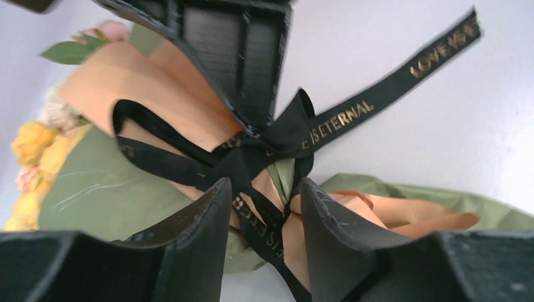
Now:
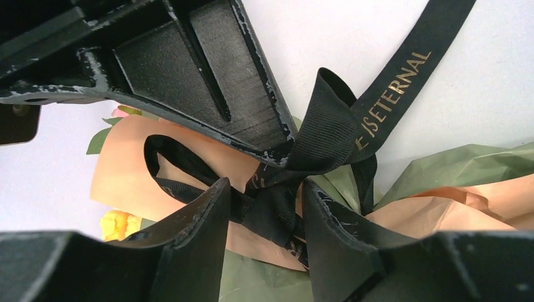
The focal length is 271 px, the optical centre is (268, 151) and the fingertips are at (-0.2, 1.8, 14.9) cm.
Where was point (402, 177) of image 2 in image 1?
[328, 181]
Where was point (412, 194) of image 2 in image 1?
[331, 191]
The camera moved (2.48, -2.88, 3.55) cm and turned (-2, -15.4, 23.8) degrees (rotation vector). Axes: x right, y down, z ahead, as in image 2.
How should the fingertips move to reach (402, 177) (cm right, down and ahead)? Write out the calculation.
In image 1: (328, 181)
Lens distortion: small
With the camera's turn undone = (328, 181) rotated by (2, 15.4, -23.8) degrees = (415, 129)
Parallax in y = 129 - 177 = -48 px
Pixels from centre = 129 - 151 = -22 px
Depth = (focal length × move down - pixels from centre × move ahead) / parallax = (271 × (-2.88) - (-22) × 3.55) / (-48) = (-780.48 - (-78.1)) / (-48) = -702.38 / (-48) = 14.6 cm
Right of the camera = (x - centre x) × depth / focal length = (402 - 268) × 14.6 / 271 = 7.2 cm
Down from the camera = (y - centre y) × depth / focal length = (177 - 151) × 14.6 / 271 = 1.4 cm
Offset = (right, down, depth) - fingertips = (7.2, 1.4, 14.6) - (-0.2, 1.8, 14.9) = (7.4, -0.4, -0.3) cm
Would the fingertips close on that exact spot? no
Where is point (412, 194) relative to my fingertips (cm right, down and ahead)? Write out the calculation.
In image 1: (331, 191)
Lens distortion: small
With the camera's turn undone = (331, 191) rotated by (2, 15.4, -23.8) degrees = (423, 138)
Parallax in y = 138 - 194 = -56 px
Pixels from centre = 138 - 151 = -13 px
Depth = (focal length × move down - pixels from centre × move ahead) / parallax = (271 × (-2.88) - (-13) × 3.55) / (-56) = (-780.48 - (-46.15)) / (-56) = -734.33 / (-56) = 13.1 cm
Right of the camera = (x - centre x) × depth / focal length = (412 - 268) × 13.1 / 271 = 7.0 cm
Down from the camera = (y - centre y) × depth / focal length = (194 - 151) × 13.1 / 271 = 2.1 cm
Offset = (right, down, depth) - fingertips = (7.0, 2.1, 13.1) - (-0.2, 1.8, 14.9) = (7.2, 0.3, -1.8) cm
Would the fingertips close on that exact spot? no
